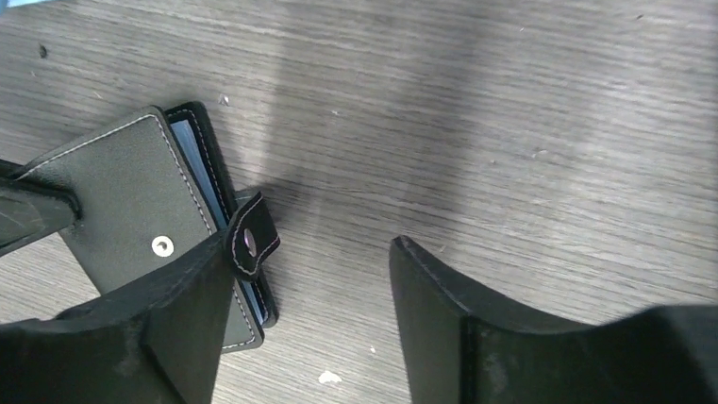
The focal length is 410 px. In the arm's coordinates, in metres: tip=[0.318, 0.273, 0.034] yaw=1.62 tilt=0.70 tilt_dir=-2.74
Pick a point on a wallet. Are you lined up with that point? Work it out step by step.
Wallet: pixel (127, 236)
Where the gripper would land if it went straight down: (325, 226)
Error right in the picture ≈ -0.078 m
Error up in the picture ≈ -0.005 m
Picture right, in the arm's axes = (cos(yaw), sin(yaw)) = (cos(1.62), sin(1.62)) = (-0.049, 0.999)
Picture up, in the arm's axes = (-sin(yaw), cos(yaw)) = (-0.999, -0.049)
Move = error right * picture right + error up * picture up = -0.078 * (-0.049, 0.999) + (-0.005) * (-0.999, -0.049) = (0.009, -0.078) m
Target = tip + move = (0.318, 0.273) + (0.009, -0.078) = (0.327, 0.195) m
Length of the move = sqrt(0.009^2 + (-0.078)^2) = 0.079 m
Lined up (within 0.02 m)? 0.079 >= 0.02, so no
